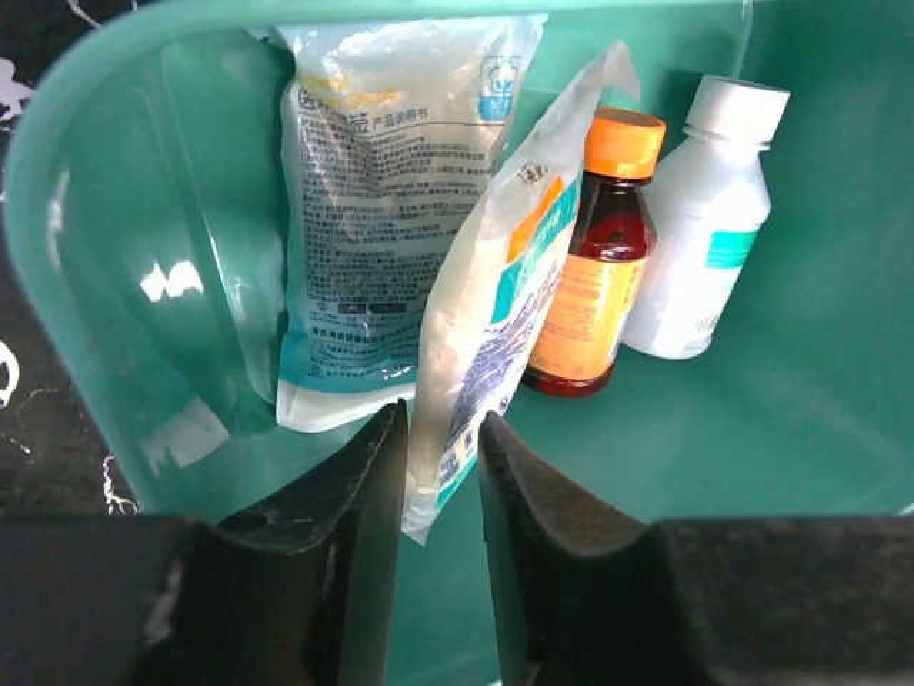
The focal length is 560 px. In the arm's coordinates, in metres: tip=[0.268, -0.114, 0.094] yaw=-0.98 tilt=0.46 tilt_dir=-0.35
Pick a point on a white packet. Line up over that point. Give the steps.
White packet: at (490, 299)
Going straight down, the gripper lands at: (439, 418)
Error right in the image ≈ 0.008 m
Error up in the image ≈ 0.040 m
Image right, in the arm's axes = (cos(yaw), sin(yaw)) = (cos(-0.98), sin(-0.98)) = (0.557, -0.830)
Image up, in the arm's axes = (-sin(yaw), cos(yaw)) = (0.830, 0.557)
Move = error right × image right + error up × image up = 0.008 × (0.557, -0.830) + 0.040 × (0.830, 0.557) = (0.038, 0.016) m
Goal = tip + move = (0.268, -0.114) + (0.038, 0.016) = (0.306, -0.098) m
Distance to move = √(0.038² + 0.016²) = 0.041 m
Lined up to begin with (within 0.02 m)? 0.041 ≥ 0.02, so no
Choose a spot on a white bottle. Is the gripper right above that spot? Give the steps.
White bottle: at (706, 196)
Going straight down, the gripper lands at: (439, 418)
Error right in the image ≈ 0.110 m
Error up in the image ≈ 0.035 m
Image right, in the arm's axes = (cos(yaw), sin(yaw)) = (cos(-0.98), sin(-0.98)) = (0.557, -0.830)
Image up, in the arm's axes = (-sin(yaw), cos(yaw)) = (0.830, 0.557)
Move = error right × image right + error up × image up = 0.110 × (0.557, -0.830) + 0.035 × (0.830, 0.557) = (0.090, -0.072) m
Goal = tip + move = (0.268, -0.114) + (0.090, -0.072) = (0.358, -0.186) m
Distance to move = √(0.090² + (-0.072)²) = 0.115 m
Lined up (within 0.02 m)? 0.115 ≥ 0.02, so no
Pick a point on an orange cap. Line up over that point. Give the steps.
Orange cap: at (623, 142)
Going straight down, the gripper lands at: (439, 418)
Error right in the image ≈ 0.074 m
Error up in the image ≈ 0.056 m
Image right, in the arm's axes = (cos(yaw), sin(yaw)) = (cos(-0.98), sin(-0.98)) = (0.557, -0.830)
Image up, in the arm's axes = (-sin(yaw), cos(yaw)) = (0.830, 0.557)
Move = error right × image right + error up × image up = 0.074 × (0.557, -0.830) + 0.056 × (0.830, 0.557) = (0.088, -0.030) m
Goal = tip + move = (0.268, -0.114) + (0.088, -0.030) = (0.356, -0.144) m
Distance to move = √(0.088² + (-0.030)²) = 0.093 m
Lined up to begin with (within 0.02 m)? 0.093 ≥ 0.02, so no
